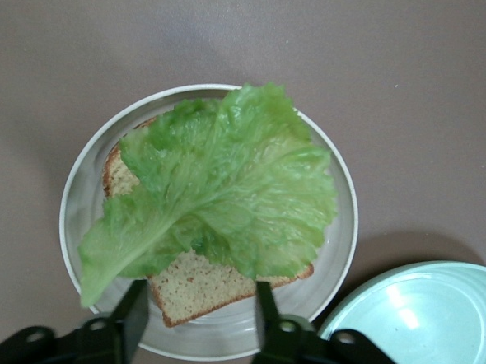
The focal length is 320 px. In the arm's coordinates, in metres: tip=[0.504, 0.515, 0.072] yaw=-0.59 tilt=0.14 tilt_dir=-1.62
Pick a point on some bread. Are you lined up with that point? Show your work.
Bread: at (193, 287)
Where the gripper would land: (201, 254)
Error right in the image ≈ -0.006 m
Error up in the image ≈ -0.028 m
Image right, in the arm's axes = (cos(yaw), sin(yaw)) = (cos(-0.59), sin(-0.59)) = (0.831, -0.556)
Image up, in the arm's axes = (-sin(yaw), cos(yaw)) = (0.556, 0.831)
Move = error right * image right + error up * image up = -0.006 * (0.831, -0.556) + (-0.028) * (0.556, 0.831) = (-0.021, -0.020) m
Goal = tip + move = (0.504, 0.515) + (-0.021, -0.020) = (0.483, 0.495) m
Length of the move = sqrt((-0.021)^2 + (-0.020)^2) = 0.029 m
Lined up (within 0.02 m)? 0.029 >= 0.02, so no
